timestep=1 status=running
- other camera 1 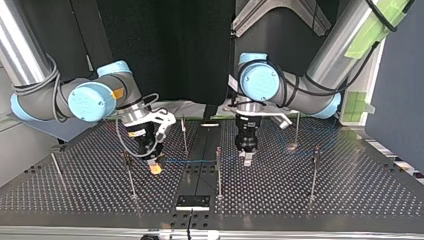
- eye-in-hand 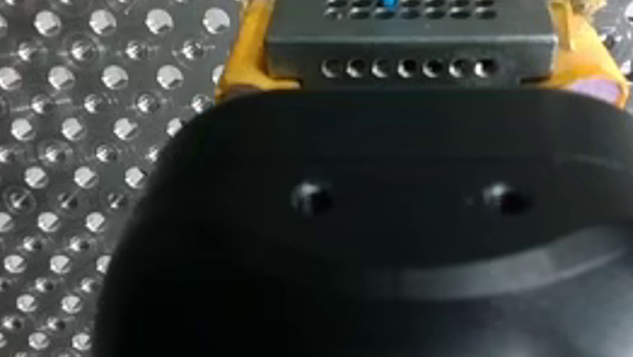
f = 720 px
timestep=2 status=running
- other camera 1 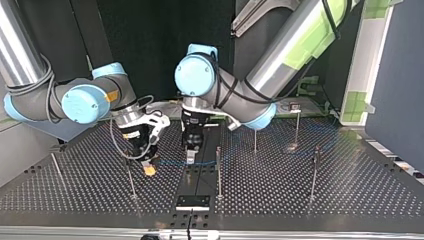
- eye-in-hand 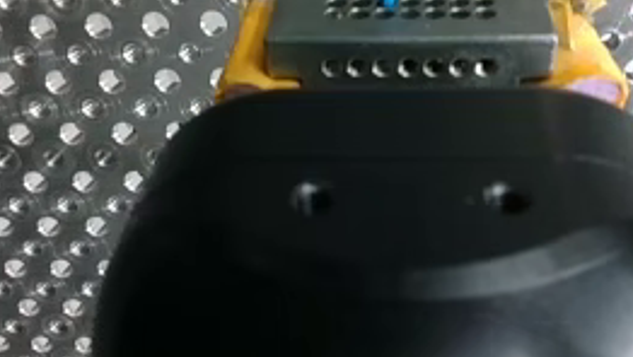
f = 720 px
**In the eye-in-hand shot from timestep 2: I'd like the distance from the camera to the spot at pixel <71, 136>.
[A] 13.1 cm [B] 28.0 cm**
[B]

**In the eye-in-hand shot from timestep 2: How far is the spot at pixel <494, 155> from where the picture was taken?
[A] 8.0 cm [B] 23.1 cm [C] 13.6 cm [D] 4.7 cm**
[A]

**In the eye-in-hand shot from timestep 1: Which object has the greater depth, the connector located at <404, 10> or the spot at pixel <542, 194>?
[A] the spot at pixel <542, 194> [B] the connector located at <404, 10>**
[B]

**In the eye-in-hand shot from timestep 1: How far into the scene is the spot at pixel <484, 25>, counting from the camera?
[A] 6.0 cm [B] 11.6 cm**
[B]

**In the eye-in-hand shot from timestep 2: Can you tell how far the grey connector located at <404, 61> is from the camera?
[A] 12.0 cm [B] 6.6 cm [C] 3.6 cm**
[A]

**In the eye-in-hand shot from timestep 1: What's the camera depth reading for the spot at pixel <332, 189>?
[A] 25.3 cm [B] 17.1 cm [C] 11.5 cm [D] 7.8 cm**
[D]

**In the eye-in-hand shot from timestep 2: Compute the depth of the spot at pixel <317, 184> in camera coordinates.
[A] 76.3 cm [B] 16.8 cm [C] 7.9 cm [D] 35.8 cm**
[C]

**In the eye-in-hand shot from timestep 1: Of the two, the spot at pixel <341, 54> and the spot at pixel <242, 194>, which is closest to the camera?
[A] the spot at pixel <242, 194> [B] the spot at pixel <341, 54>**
[A]

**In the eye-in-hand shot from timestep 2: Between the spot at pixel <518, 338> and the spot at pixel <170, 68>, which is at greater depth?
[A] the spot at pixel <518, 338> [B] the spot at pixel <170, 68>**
[B]

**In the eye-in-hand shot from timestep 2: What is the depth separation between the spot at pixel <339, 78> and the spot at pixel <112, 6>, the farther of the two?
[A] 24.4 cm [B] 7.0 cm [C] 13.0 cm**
[C]

